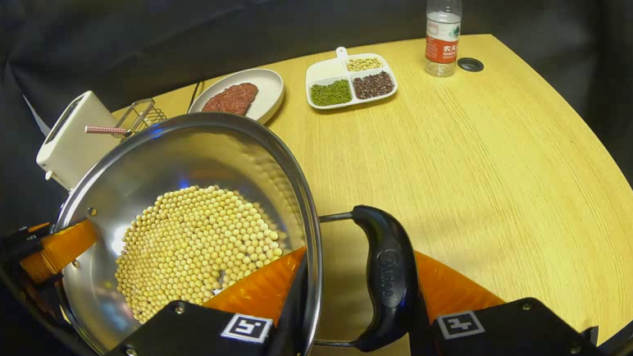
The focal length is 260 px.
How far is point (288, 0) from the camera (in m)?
0.463
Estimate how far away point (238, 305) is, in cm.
7.3
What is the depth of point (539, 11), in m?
0.474
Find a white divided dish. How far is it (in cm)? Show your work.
Position in the image: (330, 70)
Edges: (305, 84), (390, 68)
Size in pixels = √((390 - 305)² + (84 - 68)²) = 86 px
Real size ≈ 16.2 cm
Distance from the camera = focal length · real size / size in pixels = 260 · 16.2 / 86 = 49.0 cm
